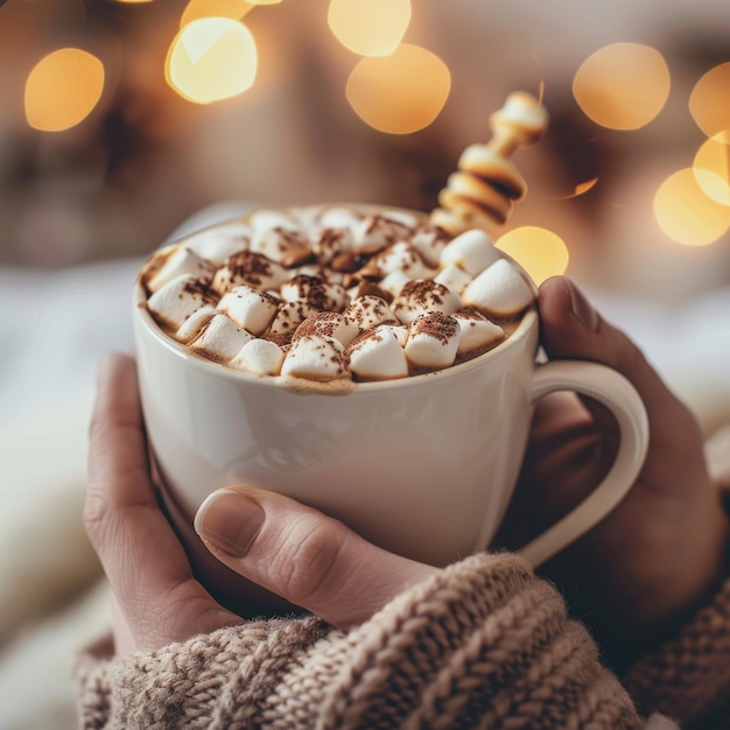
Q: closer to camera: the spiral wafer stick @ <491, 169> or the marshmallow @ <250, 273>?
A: The marshmallow
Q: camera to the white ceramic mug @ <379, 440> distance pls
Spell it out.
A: Twenty-seven centimetres
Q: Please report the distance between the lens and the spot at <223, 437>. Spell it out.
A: Twenty-seven centimetres
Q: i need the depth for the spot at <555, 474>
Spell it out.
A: Thirty-nine centimetres
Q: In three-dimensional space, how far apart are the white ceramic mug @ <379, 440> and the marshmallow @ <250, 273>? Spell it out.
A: Six centimetres
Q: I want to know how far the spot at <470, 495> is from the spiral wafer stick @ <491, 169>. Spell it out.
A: Eleven centimetres
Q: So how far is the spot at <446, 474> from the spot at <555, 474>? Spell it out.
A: Twelve centimetres
